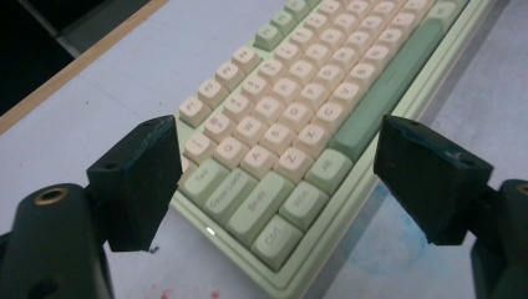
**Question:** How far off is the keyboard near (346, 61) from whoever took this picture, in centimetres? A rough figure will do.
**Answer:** 18cm

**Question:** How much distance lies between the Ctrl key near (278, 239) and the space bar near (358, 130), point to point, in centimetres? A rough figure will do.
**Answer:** 7cm

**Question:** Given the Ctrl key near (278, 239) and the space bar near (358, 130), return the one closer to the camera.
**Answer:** The Ctrl key

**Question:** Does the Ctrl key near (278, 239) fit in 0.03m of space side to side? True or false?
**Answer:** True

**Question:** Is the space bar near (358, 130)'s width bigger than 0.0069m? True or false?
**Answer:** True

